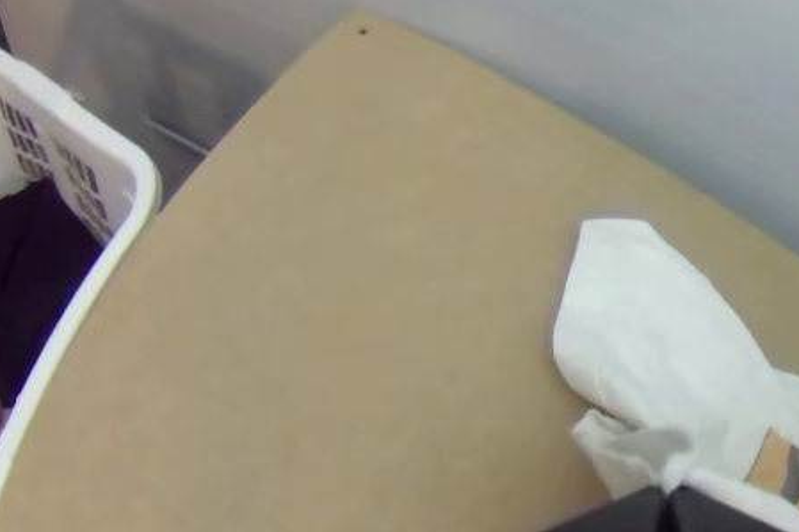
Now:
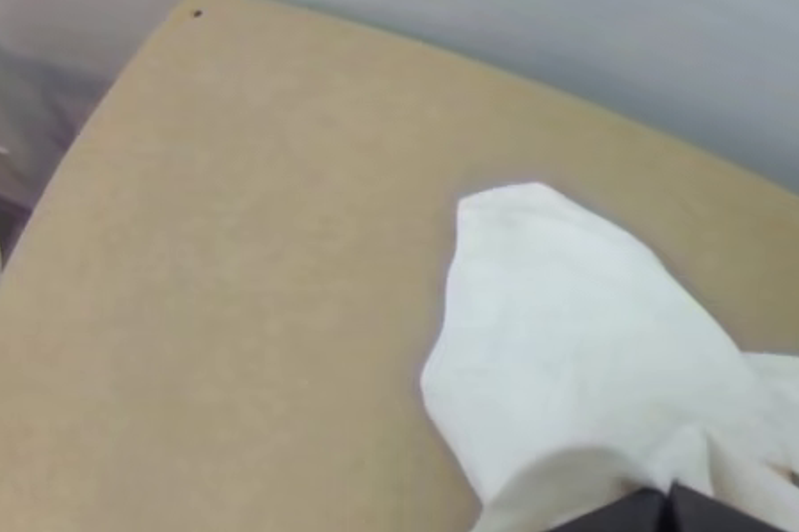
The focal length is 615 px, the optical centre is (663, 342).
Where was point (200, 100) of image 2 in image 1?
[365, 106]
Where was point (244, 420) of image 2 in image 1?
[394, 356]
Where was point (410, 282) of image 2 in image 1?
[531, 278]
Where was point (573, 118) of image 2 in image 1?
[652, 180]
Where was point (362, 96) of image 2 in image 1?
[498, 134]
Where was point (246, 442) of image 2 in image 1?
[394, 372]
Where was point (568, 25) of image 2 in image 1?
[658, 110]
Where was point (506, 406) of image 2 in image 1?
[599, 374]
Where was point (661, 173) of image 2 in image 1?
[711, 231]
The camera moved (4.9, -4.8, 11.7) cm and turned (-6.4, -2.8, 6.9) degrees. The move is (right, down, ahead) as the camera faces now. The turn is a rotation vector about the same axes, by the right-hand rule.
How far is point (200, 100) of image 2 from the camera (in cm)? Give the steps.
In image 1: (365, 106)
Lens distortion: too large to triangulate
Depth by eye ≈ 26.4 cm
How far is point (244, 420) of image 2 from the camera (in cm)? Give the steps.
In image 1: (394, 356)
Lens distortion: too large to triangulate
Depth by eye ≈ 23.6 cm
